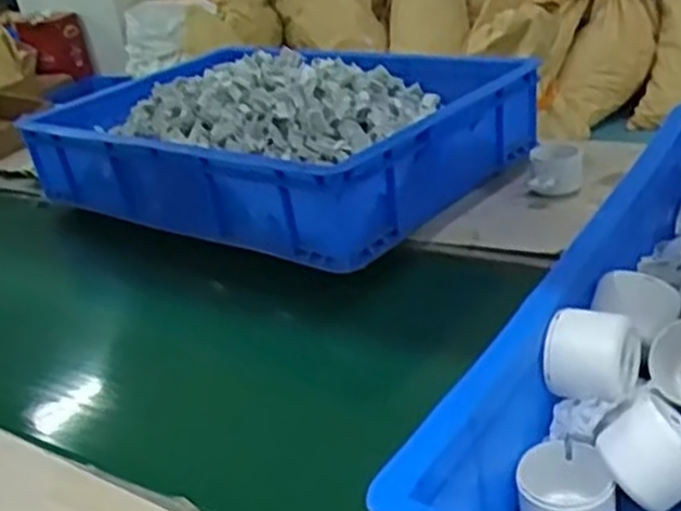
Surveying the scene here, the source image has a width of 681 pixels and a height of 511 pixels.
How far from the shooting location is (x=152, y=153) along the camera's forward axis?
962 millimetres

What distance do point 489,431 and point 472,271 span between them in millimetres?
381

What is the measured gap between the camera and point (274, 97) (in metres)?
1.04

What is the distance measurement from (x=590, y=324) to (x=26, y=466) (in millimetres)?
461

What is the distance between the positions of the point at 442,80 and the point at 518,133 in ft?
0.56

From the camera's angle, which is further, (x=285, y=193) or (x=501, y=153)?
(x=501, y=153)

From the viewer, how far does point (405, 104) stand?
1.11 metres

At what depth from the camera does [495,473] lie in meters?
0.53

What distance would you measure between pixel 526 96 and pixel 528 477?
625 mm

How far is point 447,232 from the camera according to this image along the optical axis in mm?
940

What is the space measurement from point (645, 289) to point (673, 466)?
0.468 feet

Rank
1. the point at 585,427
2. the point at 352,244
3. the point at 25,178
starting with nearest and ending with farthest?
the point at 585,427 < the point at 352,244 < the point at 25,178

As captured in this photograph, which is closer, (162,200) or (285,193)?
(285,193)

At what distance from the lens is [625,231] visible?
26.96 inches

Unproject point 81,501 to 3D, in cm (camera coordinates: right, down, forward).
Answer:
(-19.4, 18.4, 65.0)

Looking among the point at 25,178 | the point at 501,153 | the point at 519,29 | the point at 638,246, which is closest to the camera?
the point at 638,246

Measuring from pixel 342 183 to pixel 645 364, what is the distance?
369 mm

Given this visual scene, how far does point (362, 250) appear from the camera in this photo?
2.875 feet

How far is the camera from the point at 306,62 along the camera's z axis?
3.704 ft

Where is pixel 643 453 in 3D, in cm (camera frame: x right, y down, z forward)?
(17.6, 11.5, 50.1)

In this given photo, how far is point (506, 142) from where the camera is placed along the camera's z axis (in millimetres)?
1056

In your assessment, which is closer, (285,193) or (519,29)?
(285,193)

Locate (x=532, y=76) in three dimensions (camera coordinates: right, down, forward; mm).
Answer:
(233, -218, 1053)
